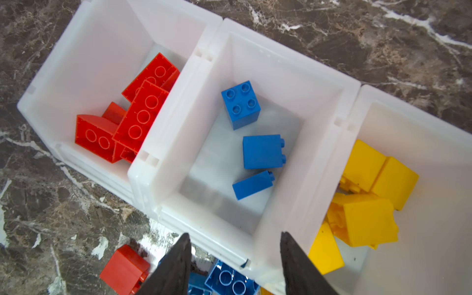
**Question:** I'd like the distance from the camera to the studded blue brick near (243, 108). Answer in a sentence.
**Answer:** Measured from the camera, the studded blue brick near (243, 108) is 16.6 centimeters away.

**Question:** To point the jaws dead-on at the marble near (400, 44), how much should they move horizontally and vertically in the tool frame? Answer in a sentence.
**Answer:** The horizontal and vertical correction to target the marble near (400, 44) is 21.6 centimeters right and 10.2 centimeters up.

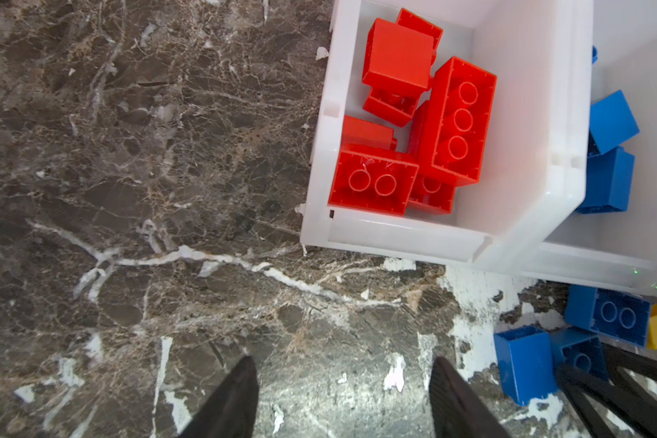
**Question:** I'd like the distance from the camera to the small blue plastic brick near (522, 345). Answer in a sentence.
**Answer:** Measured from the camera, the small blue plastic brick near (522, 345) is 20.2 centimeters away.

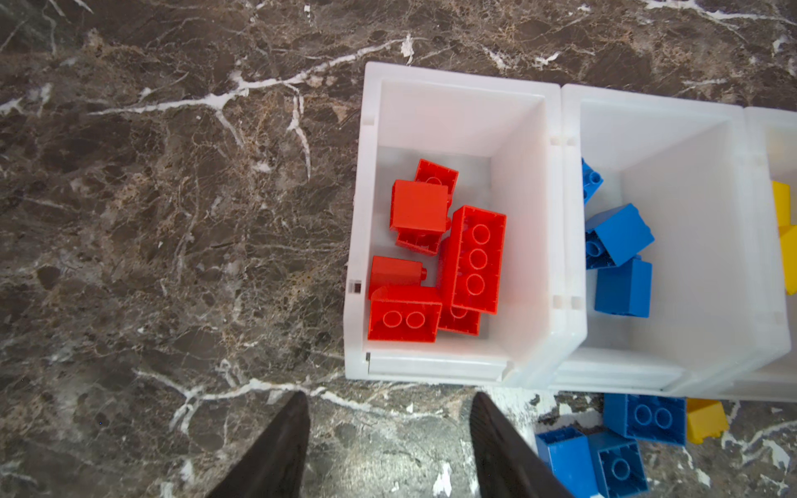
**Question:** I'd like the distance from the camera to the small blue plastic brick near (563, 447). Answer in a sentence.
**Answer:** Measured from the camera, the small blue plastic brick near (563, 447) is 20.4 centimeters away.

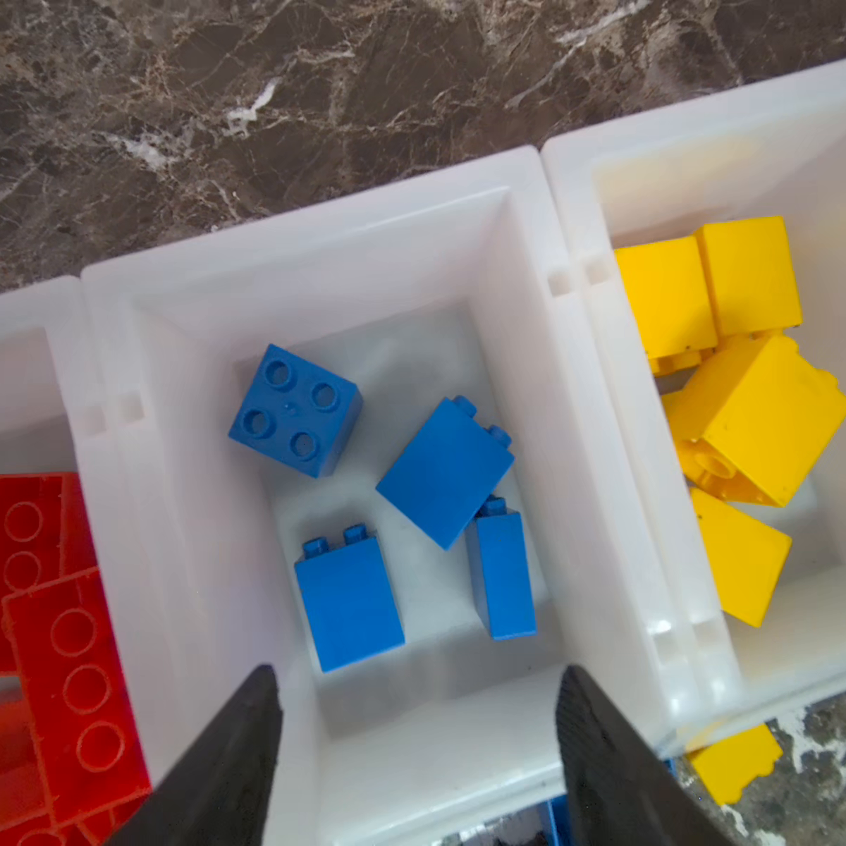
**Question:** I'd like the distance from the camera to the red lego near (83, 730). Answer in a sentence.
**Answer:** Measured from the camera, the red lego near (83, 730) is 14.2 centimeters away.

